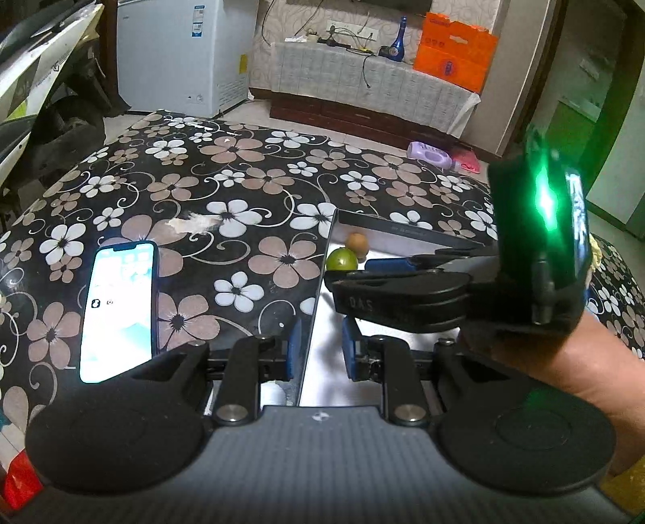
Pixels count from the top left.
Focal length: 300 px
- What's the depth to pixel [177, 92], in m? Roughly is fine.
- 1.49m
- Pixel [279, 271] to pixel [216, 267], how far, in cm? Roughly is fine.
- 6cm
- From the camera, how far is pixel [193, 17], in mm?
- 1156mm
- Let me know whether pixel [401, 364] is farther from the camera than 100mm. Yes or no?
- no
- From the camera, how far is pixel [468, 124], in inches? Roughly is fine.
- 73in
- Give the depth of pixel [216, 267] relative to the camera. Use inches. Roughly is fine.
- 11in
